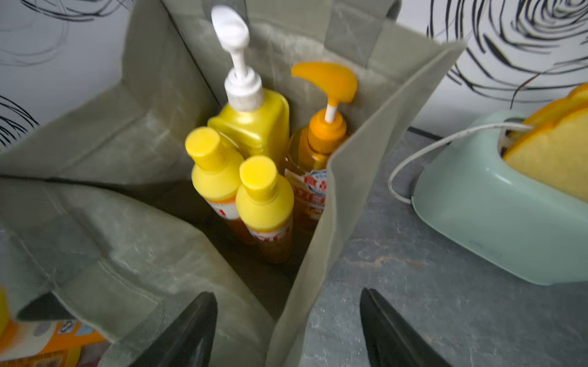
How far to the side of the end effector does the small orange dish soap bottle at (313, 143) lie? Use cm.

right: 2.3

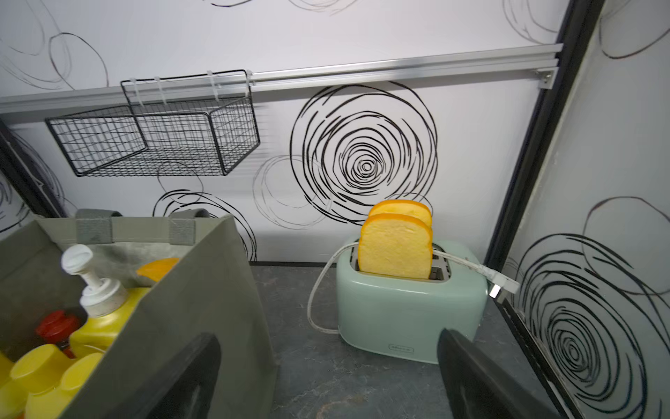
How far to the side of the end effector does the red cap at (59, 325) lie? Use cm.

left: 31.9

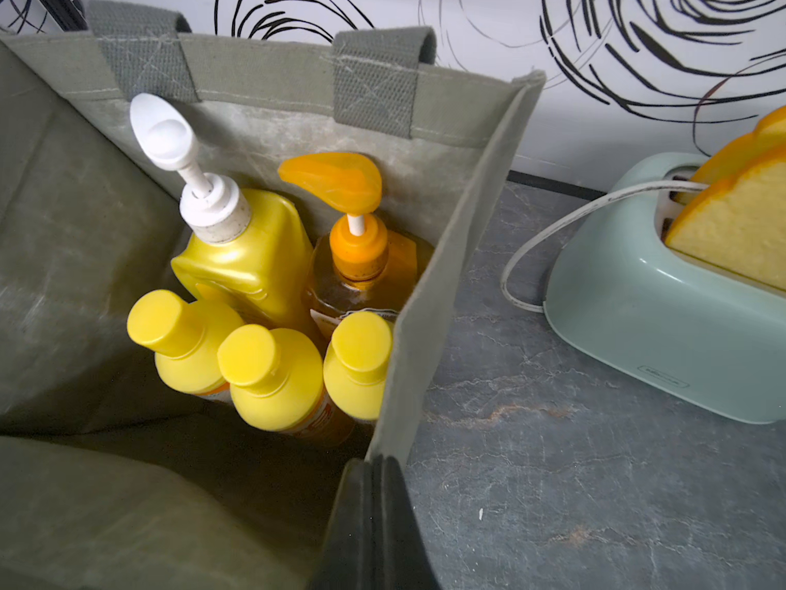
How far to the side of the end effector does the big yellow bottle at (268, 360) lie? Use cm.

left: 4.8

